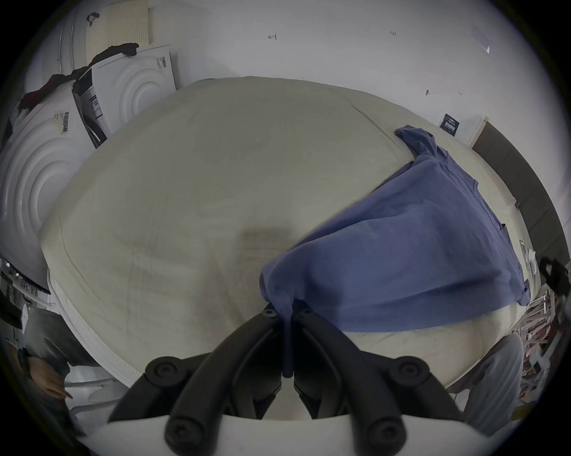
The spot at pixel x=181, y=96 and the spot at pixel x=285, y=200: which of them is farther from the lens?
spot at pixel x=181, y=96
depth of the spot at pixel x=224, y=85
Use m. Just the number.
0.501
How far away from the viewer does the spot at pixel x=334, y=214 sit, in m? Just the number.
0.171
